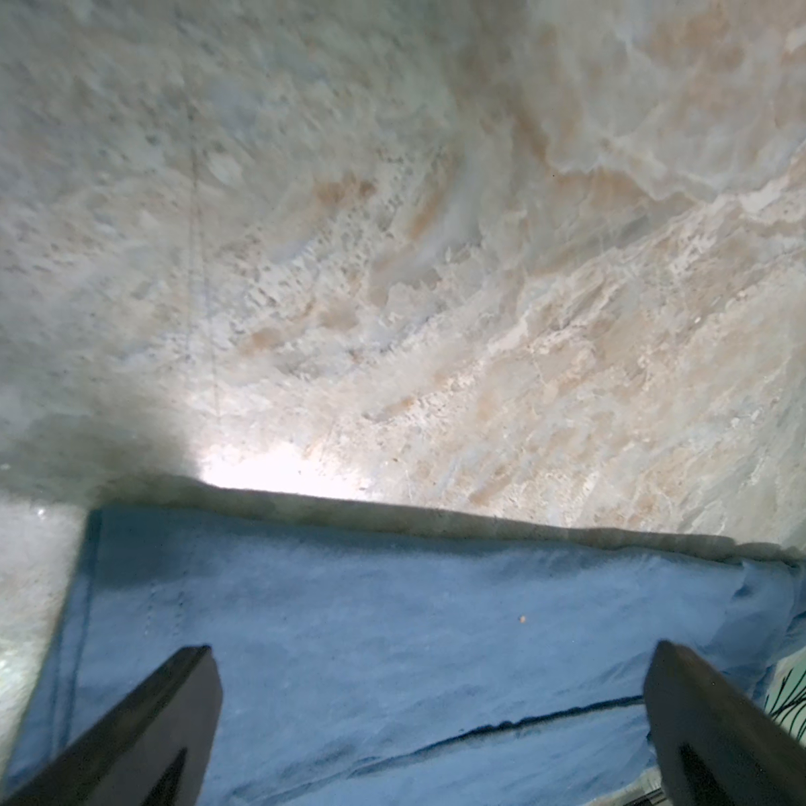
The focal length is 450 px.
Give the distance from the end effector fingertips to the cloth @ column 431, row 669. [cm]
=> 9.9 centimetres
